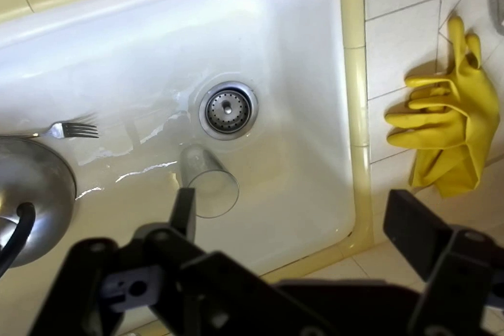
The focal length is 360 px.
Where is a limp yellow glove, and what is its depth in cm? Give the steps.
Position in the image: (449, 127)
Edges: (419, 185), (471, 34)
Span in pixels = √((471 - 419)² + (185 - 34)²) = 160 px
Actual span ≈ 23.3 cm
Depth = focal length × actual span / span in pixels = 360 × 23.3 / 160 = 52.4 cm
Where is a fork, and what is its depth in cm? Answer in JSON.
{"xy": [63, 129], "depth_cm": 58.9}
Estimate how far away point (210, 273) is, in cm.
9.0
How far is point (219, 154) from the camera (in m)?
0.689
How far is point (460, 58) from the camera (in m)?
0.490
